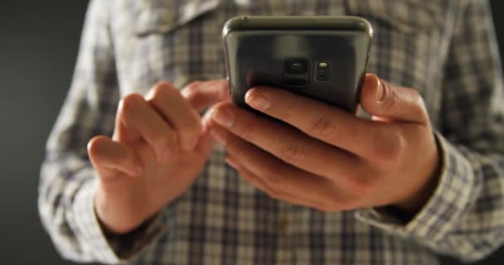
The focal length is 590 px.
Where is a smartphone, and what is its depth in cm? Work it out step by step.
Position in the image: (298, 57)
Edges: (225, 52), (366, 60)
Size in pixels = √((366 − 225)² + (60 − 52)²) = 141 px
True size ≈ 6.7 cm
Distance from the camera = focal length × true size ÷ size in pixels = 590 × 6.7 ÷ 141 = 28.0 cm
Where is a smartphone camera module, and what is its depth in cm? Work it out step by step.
Position in the image: (296, 73)
Edges: (295, 88), (297, 58)
Size in pixels = √((297 − 295)² + (88 − 58)²) = 30 px
True size ≈ 1.5 cm
Distance from the camera = focal length × true size ÷ size in pixels = 590 × 1.5 ÷ 30 = 29.5 cm
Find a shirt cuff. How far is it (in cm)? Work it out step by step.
Position in the image: (436, 204)
Edges: (396, 234), (472, 166)
Size in pixels = √((472 − 396)² + (234 − 166)²) = 102 px
True size ≈ 6.6 cm
Distance from the camera = focal length × true size ÷ size in pixels = 590 × 6.6 ÷ 102 = 38.2 cm
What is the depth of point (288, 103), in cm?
28.9
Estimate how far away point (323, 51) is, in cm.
27.6
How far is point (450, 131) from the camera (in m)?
0.49
